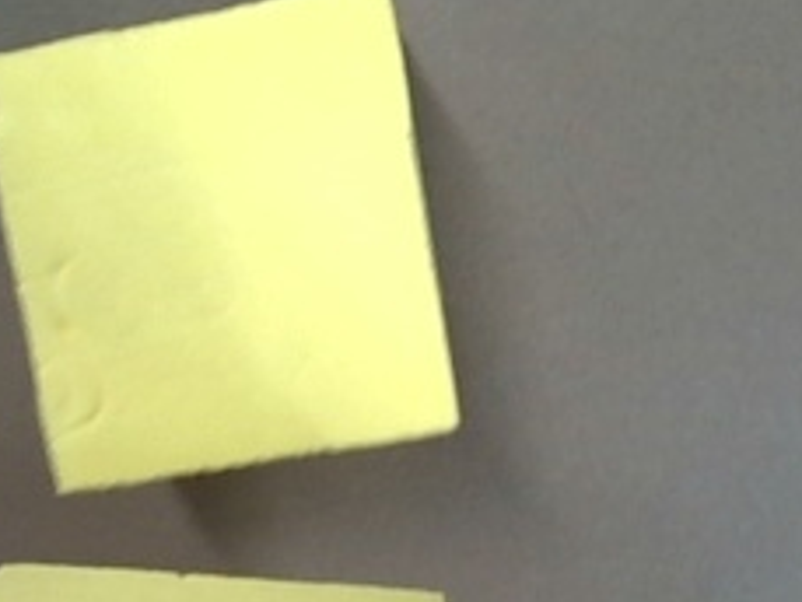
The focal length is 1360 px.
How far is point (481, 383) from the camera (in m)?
0.248
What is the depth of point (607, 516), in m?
0.251
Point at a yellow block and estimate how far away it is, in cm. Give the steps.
Location: (208, 187)
Opposite edges: (177, 23), (264, 459)
Size in pixels = sqrt((264 - 177)^2 + (459 - 23)^2) = 445 px
Actual size: about 6.1 cm
Distance = focal length * actual size / size in pixels = 1360 * 6.1 / 445 = 18.6 cm
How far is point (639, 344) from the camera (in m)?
0.243
